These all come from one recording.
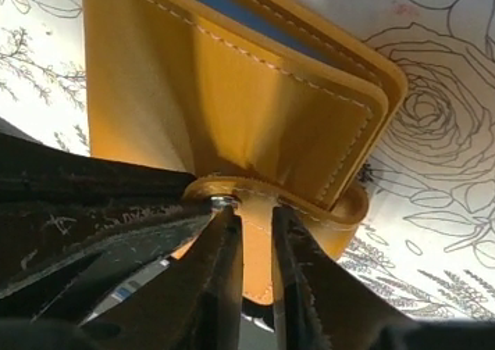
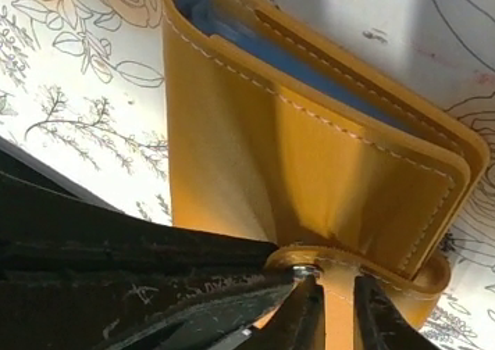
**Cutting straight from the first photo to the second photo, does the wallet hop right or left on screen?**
right

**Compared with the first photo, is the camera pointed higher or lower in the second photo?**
higher

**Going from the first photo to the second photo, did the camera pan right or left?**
left

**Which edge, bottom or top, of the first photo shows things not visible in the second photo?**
bottom

